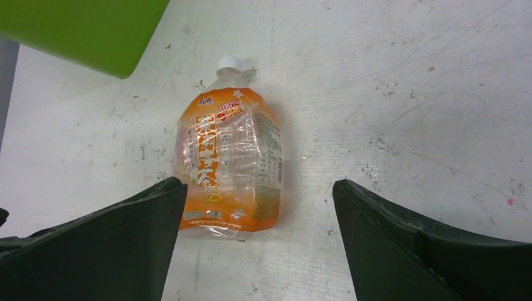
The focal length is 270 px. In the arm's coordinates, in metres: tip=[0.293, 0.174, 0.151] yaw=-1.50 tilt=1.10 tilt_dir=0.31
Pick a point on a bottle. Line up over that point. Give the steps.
Bottle: at (228, 163)
Spot straight below the gripper: (321, 189)
Offset right in the picture ≈ -0.074 m
Offset up in the picture ≈ 0.025 m
Picture right, in the arm's axes = (cos(yaw), sin(yaw)) = (cos(-1.50), sin(-1.50)) = (0.071, -0.997)
Picture up, in the arm's axes = (-sin(yaw), cos(yaw)) = (0.997, 0.071)
Move = offset right × picture right + offset up × picture up = -0.074 × (0.071, -0.997) + 0.025 × (0.997, 0.071) = (0.020, 0.076) m
New position = tip + move = (0.293, 0.174) + (0.020, 0.076) = (0.313, 0.250) m
Distance to move = √(0.020² + 0.076²) = 0.079 m
Lined up before the move (within 0.02 m)? 0.079 ≥ 0.02, so no
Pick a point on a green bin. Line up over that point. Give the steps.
Green bin: at (95, 32)
Spot straight below the gripper: (321, 189)
Offset right in the picture ≈ -0.275 m
Offset up in the picture ≈ 0.207 m
Picture right, in the arm's axes = (cos(yaw), sin(yaw)) = (cos(-1.50), sin(-1.50)) = (0.071, -0.997)
Picture up, in the arm's axes = (-sin(yaw), cos(yaw)) = (0.997, 0.071)
Move = offset right × picture right + offset up × picture up = -0.275 × (0.071, -0.997) + 0.207 × (0.997, 0.071) = (0.187, 0.289) m
New position = tip + move = (0.293, 0.174) + (0.187, 0.289) = (0.480, 0.463) m
Distance to move = √(0.187² + 0.289²) = 0.344 m
Lined up before the move (within 0.02 m)? 0.344 ≥ 0.02, so no
